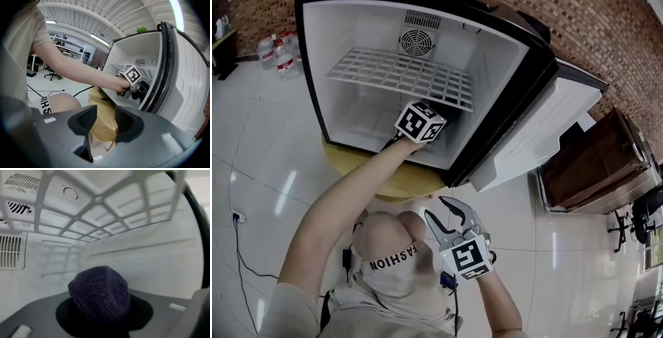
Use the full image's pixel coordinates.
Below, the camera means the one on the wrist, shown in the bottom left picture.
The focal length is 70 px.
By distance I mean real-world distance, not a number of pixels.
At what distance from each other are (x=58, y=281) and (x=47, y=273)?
0.95 inches

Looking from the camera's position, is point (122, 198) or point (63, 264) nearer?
point (122, 198)

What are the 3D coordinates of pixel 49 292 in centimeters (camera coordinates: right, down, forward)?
(-9.2, 6.4, 8.4)

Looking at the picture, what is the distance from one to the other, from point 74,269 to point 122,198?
0.149 meters

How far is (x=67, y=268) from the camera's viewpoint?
115 millimetres

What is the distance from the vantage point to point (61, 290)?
0.100m

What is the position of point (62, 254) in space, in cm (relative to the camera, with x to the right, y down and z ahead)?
(-7.7, 0.1, 11.1)

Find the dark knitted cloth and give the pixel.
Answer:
(99, 295)

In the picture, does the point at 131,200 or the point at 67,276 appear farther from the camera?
the point at 67,276

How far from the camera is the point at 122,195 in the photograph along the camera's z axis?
0.279 feet

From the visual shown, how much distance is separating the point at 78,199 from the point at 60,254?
13.4 cm

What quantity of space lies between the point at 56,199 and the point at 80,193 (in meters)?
0.065

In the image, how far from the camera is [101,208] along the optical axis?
0.109m

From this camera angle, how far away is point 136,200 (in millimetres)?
75

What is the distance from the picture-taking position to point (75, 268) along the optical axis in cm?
12.6

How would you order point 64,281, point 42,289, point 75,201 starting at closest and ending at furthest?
1. point 42,289
2. point 64,281
3. point 75,201

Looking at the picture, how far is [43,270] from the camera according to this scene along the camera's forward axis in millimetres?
83

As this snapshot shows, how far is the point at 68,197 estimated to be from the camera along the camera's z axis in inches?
4.49
